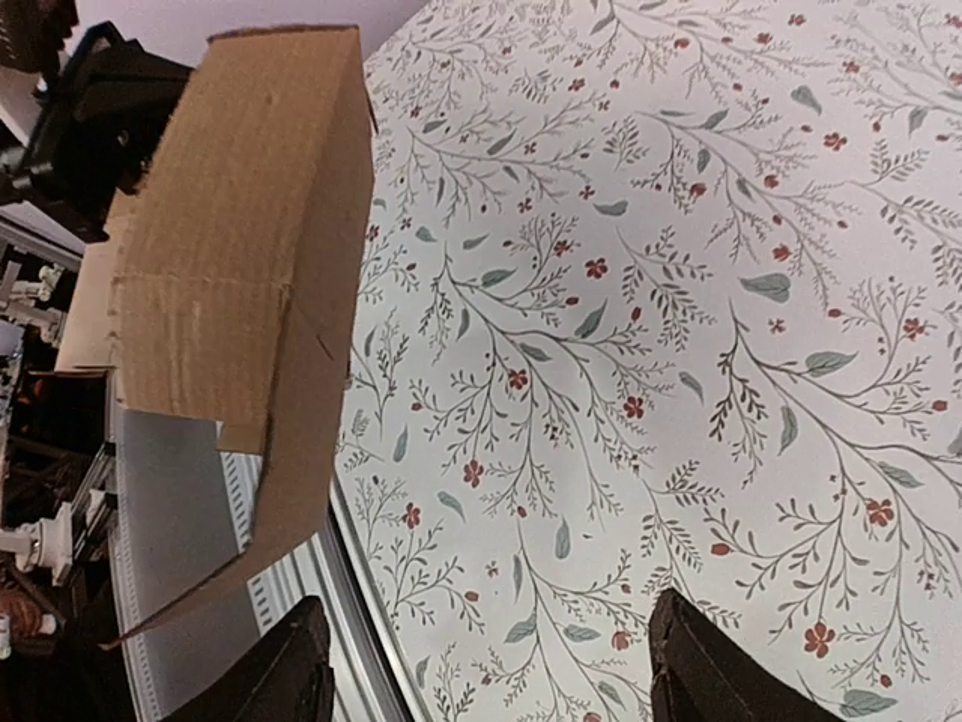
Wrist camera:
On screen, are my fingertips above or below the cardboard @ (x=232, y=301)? Below.
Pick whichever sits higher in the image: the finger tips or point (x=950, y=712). The finger tips.
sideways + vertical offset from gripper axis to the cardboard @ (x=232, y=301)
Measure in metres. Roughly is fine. Left: 0.07 m, then up: 0.05 m.
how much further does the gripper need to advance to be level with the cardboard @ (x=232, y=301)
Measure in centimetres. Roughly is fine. 6 cm.
